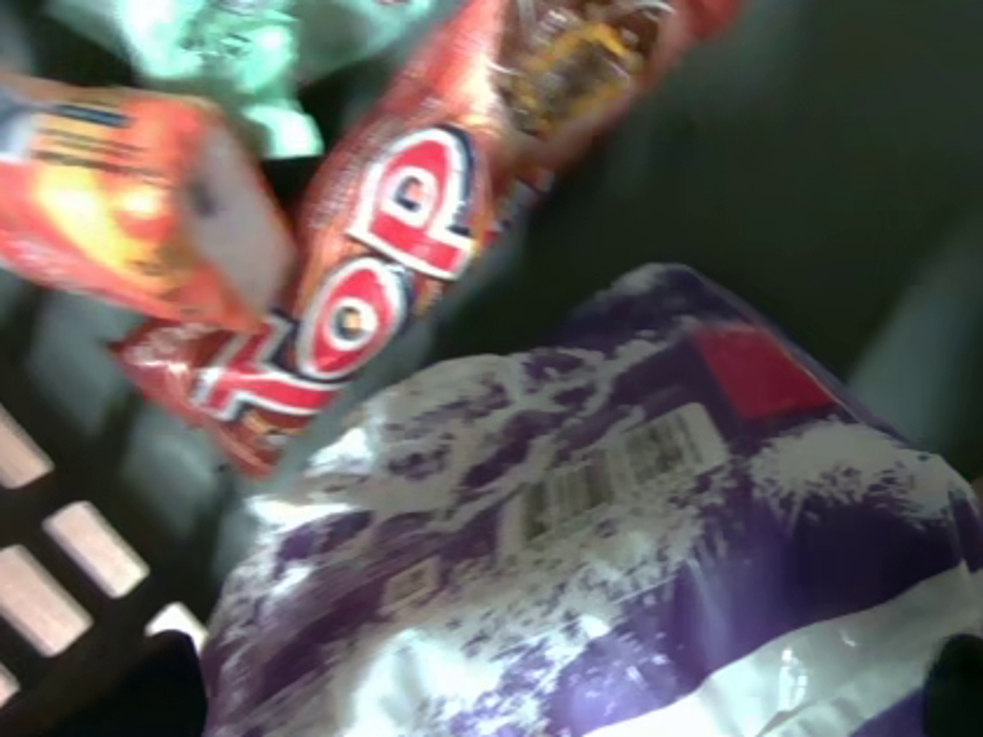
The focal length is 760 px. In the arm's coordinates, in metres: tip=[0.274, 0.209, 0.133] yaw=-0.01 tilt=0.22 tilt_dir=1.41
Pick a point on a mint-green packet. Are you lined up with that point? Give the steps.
Mint-green packet: at (230, 45)
Where the gripper would land: (545, 430)
Offset right in the image ≈ -0.064 m
Offset up in the image ≈ 0.089 m
Image right, in the arm's axes = (cos(yaw), sin(yaw)) = (cos(-0.01), sin(-0.01)) = (1.000, -0.010)
Image up, in the arm's axes = (-sin(yaw), cos(yaw)) = (0.010, 1.000)
Move = offset right × image right + offset up × image up = -0.064 × (1.000, -0.010) + 0.089 × (0.010, 1.000) = (-0.063, 0.090) m
New position = tip + move = (0.274, 0.209) + (-0.063, 0.090) = (0.211, 0.299) m
Distance to move = √((-0.063)² + 0.090²) = 0.110 m
Lined up (within 0.02 m)? 0.110 ≥ 0.02, so no
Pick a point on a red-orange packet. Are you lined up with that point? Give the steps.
Red-orange packet: at (94, 183)
Where the gripper would land: (545, 430)
Offset right in the image ≈ -0.086 m
Offset up in the image ≈ 0.062 m
Image right, in the arm's axes = (cos(yaw), sin(yaw)) = (cos(-0.01), sin(-0.01)) = (1.000, -0.010)
Image up, in the arm's axes = (-sin(yaw), cos(yaw)) = (0.010, 1.000)
Move = offset right × image right + offset up × image up = -0.086 × (1.000, -0.010) + 0.062 × (0.010, 1.000) = (-0.085, 0.063) m
New position = tip + move = (0.274, 0.209) + (-0.085, 0.063) = (0.189, 0.272) m
Distance to move = √((-0.085)² + 0.063²) = 0.106 m
Lined up (within 0.02 m)? 0.106 ≥ 0.02, so no
